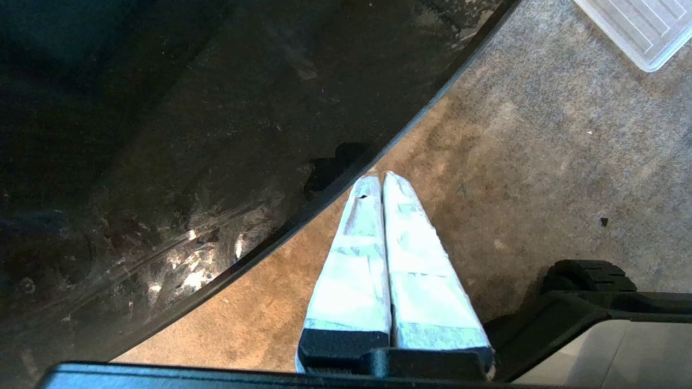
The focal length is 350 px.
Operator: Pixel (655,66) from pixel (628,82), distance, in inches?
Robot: 1.4 inches
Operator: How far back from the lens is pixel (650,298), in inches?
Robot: 13.9 inches
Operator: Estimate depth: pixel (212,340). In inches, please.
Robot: 22.7 inches
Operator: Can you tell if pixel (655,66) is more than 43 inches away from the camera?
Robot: no
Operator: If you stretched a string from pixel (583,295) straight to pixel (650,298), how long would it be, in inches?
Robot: 2.3 inches
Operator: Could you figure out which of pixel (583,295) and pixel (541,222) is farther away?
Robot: pixel (541,222)
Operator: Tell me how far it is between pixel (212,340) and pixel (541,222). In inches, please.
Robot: 22.4 inches
